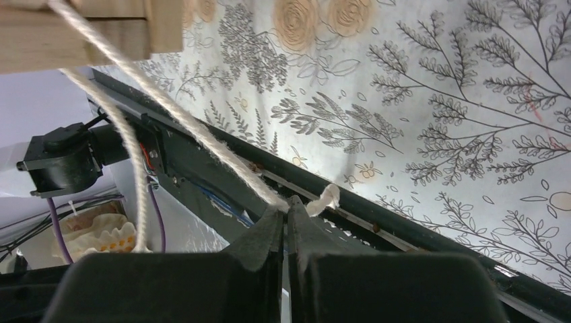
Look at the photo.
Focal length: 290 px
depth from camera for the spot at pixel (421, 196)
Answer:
The spot at pixel (421, 196) sits about 17.0 centimeters away.
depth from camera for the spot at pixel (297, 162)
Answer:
The spot at pixel (297, 162) sits about 23.7 centimeters away.
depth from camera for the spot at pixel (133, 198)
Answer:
The spot at pixel (133, 198) sits about 70.0 centimeters away.
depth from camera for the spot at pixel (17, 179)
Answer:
The spot at pixel (17, 179) sits about 37.3 centimeters away.
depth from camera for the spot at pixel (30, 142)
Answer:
The spot at pixel (30, 142) sits about 39.2 centimeters away.
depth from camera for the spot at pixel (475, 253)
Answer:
The spot at pixel (475, 253) sits about 16.6 centimeters away.
